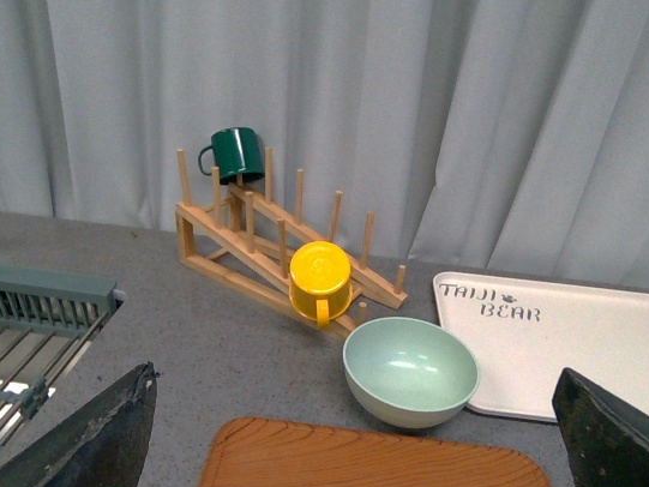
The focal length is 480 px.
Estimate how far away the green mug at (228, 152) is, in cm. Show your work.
Actual size: about 7.1 cm
Edge pixels: (224, 130), (233, 179)
Size in the image = sqrt((233 - 224)^2 + (179 - 130)^2) = 50 px
Depth = focal length * actual size / size in the image = 480 * 7.1 / 50 = 68.2 cm
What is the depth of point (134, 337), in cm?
57.7
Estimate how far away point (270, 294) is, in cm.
64.5
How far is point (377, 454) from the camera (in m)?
0.437
